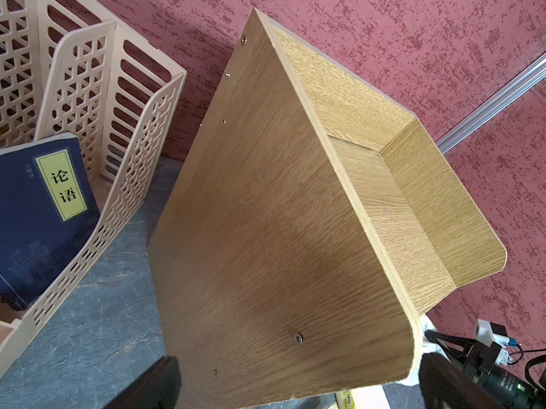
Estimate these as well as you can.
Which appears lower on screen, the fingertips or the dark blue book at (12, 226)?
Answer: the fingertips
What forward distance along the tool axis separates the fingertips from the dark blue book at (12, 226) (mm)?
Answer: about 187 mm
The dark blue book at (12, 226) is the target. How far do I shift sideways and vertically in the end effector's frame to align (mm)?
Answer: left: 319 mm; down: 41 mm
